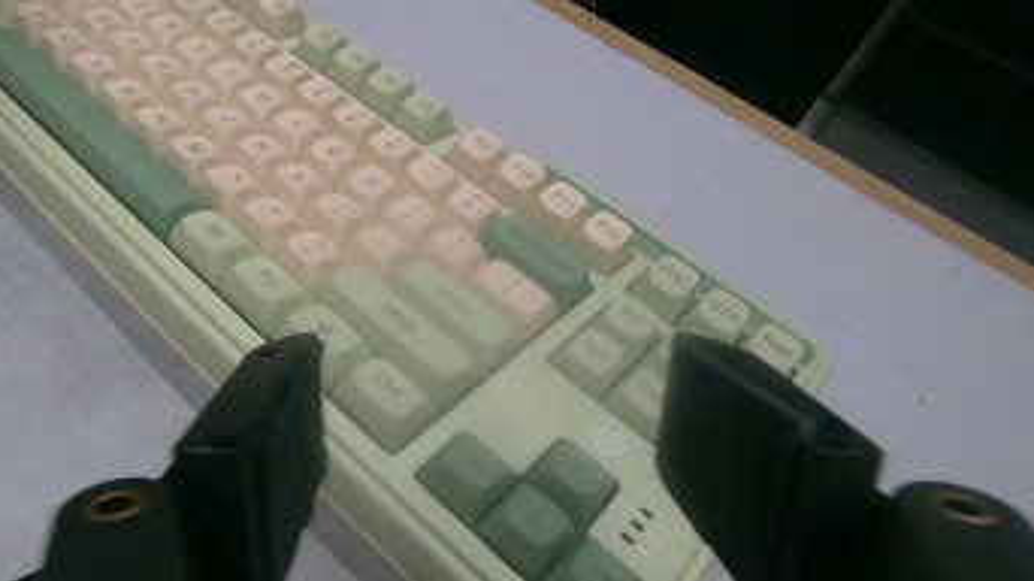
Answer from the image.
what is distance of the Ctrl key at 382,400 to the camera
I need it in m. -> Roughly 0.163 metres.
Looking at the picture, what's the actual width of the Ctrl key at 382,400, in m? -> Just about 0.022 metres.
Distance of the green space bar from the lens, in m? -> Somewhere near 0.193 metres.
